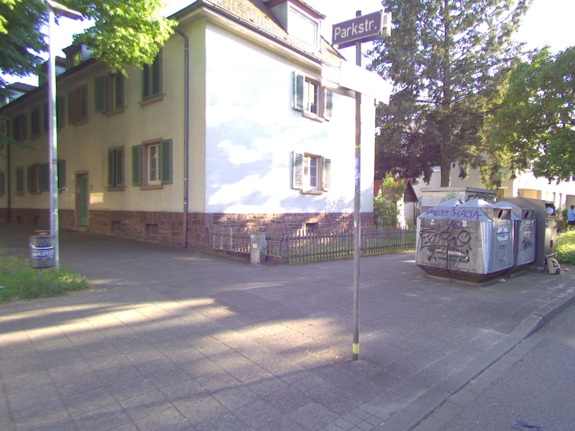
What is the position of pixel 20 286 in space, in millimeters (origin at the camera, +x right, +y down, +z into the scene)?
(-3916, 1007, 5755)

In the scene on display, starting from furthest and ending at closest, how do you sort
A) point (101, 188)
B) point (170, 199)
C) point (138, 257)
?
point (101, 188) > point (170, 199) > point (138, 257)

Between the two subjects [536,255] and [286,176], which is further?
[286,176]

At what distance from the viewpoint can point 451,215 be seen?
7303 mm

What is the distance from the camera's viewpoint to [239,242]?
1000 cm

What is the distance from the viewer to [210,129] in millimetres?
10949

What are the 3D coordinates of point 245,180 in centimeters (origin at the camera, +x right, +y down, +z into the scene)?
(-131, -107, 1200)

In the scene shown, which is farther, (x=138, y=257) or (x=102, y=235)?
(x=102, y=235)

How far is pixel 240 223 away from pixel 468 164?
1202 inches

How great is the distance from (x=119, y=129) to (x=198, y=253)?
670cm

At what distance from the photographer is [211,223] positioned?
11.0 m

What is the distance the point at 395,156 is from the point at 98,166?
69.4 ft

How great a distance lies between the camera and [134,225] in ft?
44.4

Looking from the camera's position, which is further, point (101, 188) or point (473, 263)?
point (101, 188)

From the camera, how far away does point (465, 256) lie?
23.1ft

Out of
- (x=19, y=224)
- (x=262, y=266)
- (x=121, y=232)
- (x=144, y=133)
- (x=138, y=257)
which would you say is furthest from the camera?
(x=19, y=224)

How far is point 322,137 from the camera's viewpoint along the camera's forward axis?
15.0 meters

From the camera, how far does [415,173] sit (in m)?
33.7

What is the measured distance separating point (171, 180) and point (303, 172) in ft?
15.4

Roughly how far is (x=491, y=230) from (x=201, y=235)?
24.8 feet

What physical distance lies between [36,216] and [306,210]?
15.3 meters

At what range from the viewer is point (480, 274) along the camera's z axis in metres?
6.92

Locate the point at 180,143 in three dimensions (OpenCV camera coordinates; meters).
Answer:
(-3.25, -2.09, 11.67)
